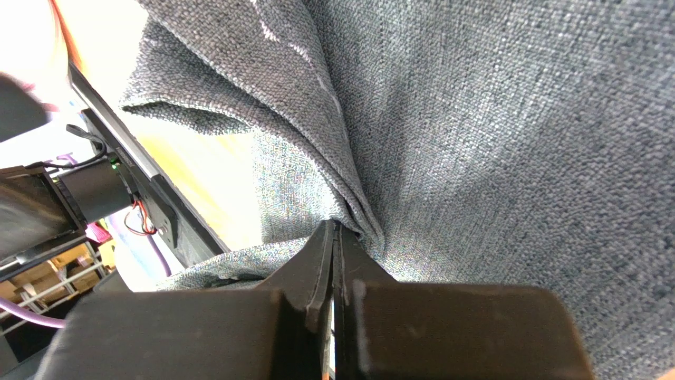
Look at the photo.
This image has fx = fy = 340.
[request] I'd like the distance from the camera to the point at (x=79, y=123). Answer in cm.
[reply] 43.7
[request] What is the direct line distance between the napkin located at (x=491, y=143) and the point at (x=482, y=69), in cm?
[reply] 2.0
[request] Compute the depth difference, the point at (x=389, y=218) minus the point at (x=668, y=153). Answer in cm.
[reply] 6.8
